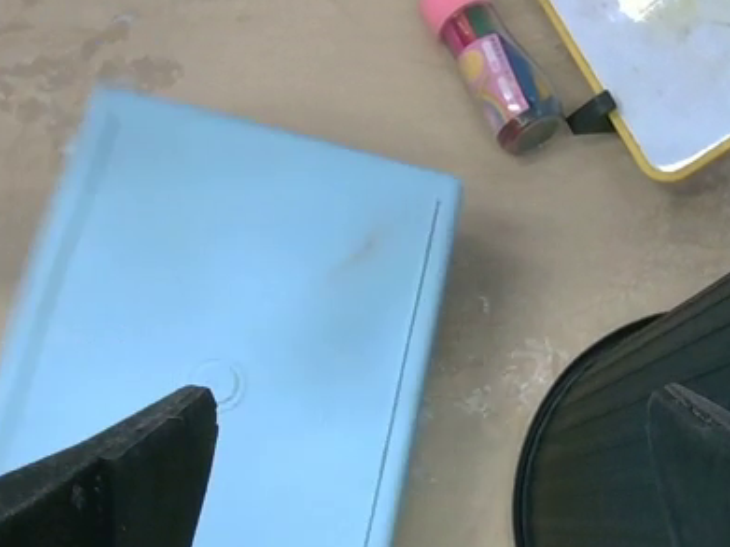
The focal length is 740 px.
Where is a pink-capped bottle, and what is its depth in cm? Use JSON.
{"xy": [518, 98], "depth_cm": 43.6}
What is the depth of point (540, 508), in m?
0.383
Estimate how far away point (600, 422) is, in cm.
32.0
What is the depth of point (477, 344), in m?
0.444
